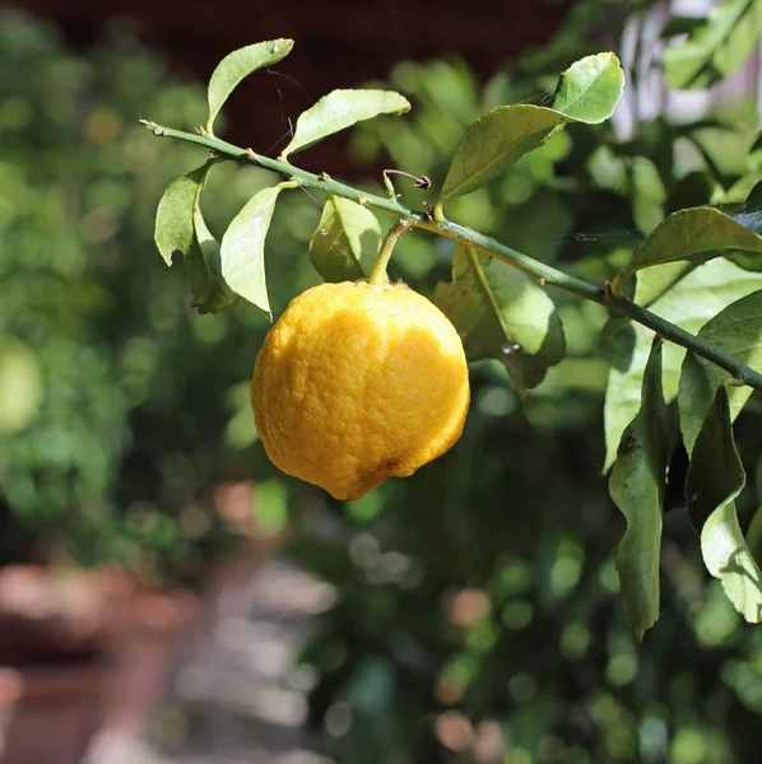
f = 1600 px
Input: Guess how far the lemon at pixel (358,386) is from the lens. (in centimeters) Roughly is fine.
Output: 50 cm.
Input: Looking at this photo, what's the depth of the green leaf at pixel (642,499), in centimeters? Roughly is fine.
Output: 50 cm.
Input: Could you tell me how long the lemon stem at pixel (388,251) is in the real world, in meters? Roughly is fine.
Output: 0.02 m.
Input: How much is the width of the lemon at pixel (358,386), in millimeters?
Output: 70 mm.
